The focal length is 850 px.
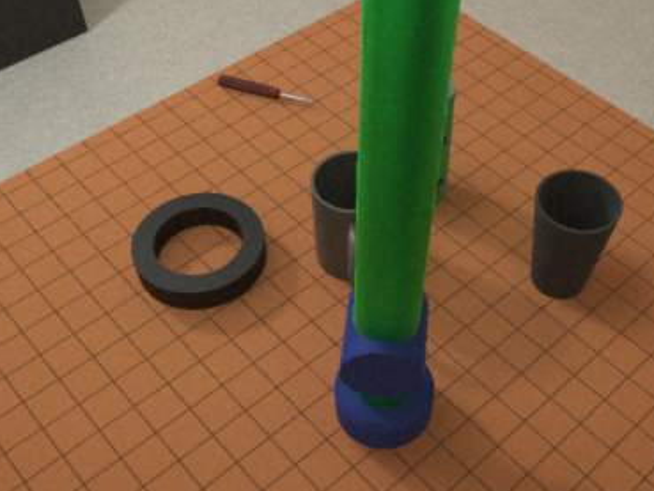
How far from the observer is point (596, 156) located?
820 millimetres

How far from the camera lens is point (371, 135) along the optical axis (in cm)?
41.7

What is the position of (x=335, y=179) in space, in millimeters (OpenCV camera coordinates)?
(8, -56, 728)

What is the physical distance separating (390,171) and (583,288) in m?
0.352

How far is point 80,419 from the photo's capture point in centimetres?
66.1

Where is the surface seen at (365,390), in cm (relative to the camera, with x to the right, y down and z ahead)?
(2.7, 9.9, 57.8)

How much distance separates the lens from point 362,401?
619mm

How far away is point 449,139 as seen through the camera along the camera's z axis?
0.729 metres

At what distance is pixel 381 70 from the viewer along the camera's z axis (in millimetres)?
382

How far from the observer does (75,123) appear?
1.795 m

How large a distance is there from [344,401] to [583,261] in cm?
22.1

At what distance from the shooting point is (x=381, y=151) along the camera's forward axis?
42.0cm

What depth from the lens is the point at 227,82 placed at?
0.897 m

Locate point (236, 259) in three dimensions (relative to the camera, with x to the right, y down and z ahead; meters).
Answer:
(-0.075, 0.012, 0.724)
